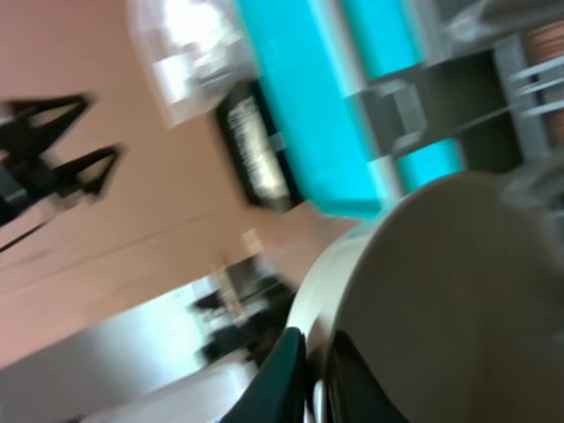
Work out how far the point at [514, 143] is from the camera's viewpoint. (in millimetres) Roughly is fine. 192
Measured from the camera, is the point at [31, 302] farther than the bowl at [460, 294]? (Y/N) Y
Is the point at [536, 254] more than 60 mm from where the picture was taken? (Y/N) Y
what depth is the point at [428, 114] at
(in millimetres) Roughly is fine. 162
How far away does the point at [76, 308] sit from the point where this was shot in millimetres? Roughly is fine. 952
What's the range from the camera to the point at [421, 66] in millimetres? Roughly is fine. 162
